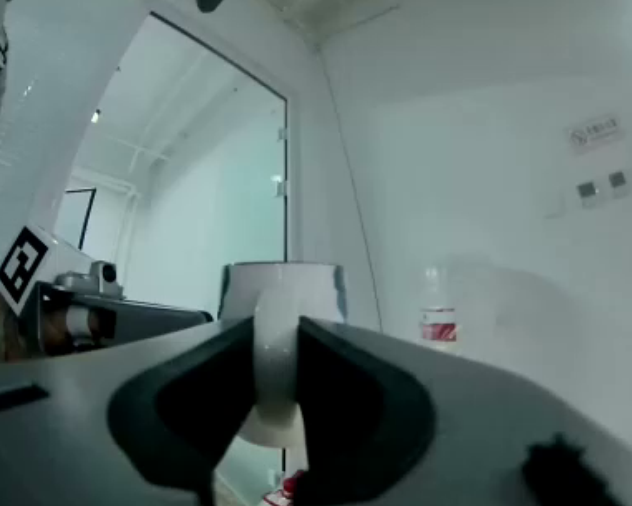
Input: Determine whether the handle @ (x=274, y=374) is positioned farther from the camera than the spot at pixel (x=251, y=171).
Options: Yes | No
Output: No
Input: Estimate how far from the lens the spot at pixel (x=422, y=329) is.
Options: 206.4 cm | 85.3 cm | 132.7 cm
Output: 85.3 cm
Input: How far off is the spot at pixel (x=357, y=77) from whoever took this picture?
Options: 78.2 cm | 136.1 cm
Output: 136.1 cm
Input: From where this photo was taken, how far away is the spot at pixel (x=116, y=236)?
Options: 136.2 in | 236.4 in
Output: 136.2 in
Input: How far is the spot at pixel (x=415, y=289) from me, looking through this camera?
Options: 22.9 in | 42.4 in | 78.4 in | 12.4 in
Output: 42.4 in
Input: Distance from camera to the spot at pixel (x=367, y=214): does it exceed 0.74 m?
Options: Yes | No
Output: Yes
